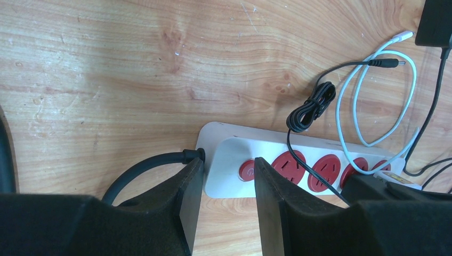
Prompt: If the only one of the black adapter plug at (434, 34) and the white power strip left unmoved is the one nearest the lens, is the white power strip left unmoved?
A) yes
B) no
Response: A

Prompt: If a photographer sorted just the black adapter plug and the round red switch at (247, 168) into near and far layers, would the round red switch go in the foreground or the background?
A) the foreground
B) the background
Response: A

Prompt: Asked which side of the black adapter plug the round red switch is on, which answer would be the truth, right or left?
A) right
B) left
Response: B

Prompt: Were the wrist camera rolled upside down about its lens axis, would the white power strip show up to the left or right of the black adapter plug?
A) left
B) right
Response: B

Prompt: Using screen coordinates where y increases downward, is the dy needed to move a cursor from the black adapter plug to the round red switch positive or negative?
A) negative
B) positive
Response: B

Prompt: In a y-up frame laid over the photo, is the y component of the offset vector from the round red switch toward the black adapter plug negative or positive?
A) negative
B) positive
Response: B

